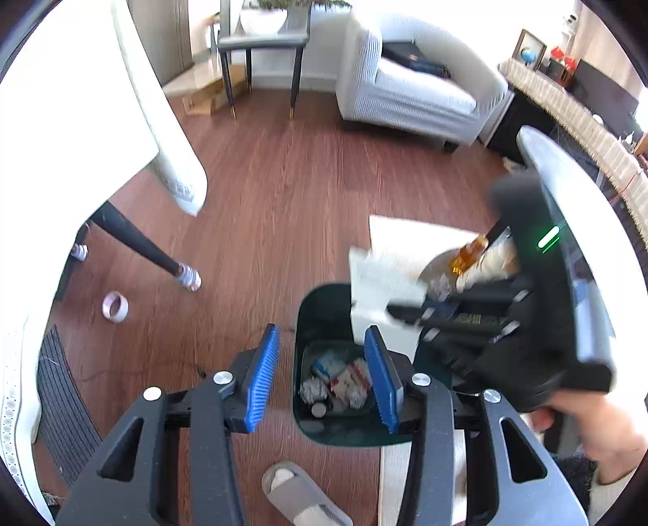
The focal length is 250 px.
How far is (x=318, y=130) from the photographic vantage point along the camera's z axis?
103.2 centimetres

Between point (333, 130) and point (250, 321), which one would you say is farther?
point (333, 130)

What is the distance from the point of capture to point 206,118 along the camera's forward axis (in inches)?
40.97

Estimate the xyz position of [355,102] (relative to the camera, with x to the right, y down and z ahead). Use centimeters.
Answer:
(13.6, -67.2, 83.9)

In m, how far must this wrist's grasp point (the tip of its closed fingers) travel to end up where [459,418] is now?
0.084

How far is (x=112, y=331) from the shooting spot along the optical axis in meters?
0.509

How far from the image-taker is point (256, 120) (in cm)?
104.4

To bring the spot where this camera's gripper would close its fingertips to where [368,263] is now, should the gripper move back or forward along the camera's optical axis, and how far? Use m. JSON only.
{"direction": "forward", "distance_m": 0.077}

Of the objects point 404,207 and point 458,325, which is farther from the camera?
point 404,207

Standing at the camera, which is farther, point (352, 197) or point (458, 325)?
point (352, 197)

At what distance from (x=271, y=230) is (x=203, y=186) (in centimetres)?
37.8

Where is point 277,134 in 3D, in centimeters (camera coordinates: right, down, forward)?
(-19.9, -59.8, 98.7)

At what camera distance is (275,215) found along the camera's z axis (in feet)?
2.478

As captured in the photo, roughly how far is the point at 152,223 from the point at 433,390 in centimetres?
89.6

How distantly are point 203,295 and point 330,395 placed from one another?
40.7cm

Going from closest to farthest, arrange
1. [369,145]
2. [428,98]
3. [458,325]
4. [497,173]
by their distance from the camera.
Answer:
1. [458,325]
2. [428,98]
3. [369,145]
4. [497,173]

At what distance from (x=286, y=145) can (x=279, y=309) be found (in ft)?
2.326

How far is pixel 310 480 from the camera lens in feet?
1.318

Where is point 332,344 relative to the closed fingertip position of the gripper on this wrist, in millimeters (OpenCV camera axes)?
(25, 148, 449)

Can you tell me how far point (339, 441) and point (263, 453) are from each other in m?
0.304

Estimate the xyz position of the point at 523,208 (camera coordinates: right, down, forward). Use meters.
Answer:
(0.074, -0.022, 0.067)

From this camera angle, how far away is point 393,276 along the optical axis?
7.64 inches

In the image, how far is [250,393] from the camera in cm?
7.3

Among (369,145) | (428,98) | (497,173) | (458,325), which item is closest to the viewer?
(458,325)

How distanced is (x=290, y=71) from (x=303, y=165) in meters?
0.889

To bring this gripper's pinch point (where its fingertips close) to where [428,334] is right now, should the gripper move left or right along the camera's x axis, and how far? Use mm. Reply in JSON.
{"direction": "right", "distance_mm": 66}

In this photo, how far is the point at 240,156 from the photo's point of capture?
88.6cm
